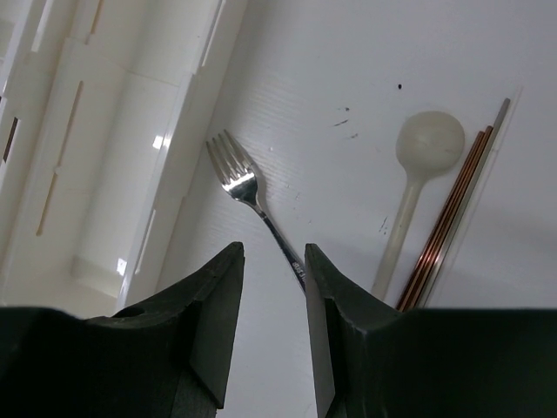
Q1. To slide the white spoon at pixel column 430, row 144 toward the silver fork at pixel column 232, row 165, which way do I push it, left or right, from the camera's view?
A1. left

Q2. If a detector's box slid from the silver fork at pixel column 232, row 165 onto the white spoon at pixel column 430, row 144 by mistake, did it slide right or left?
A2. right

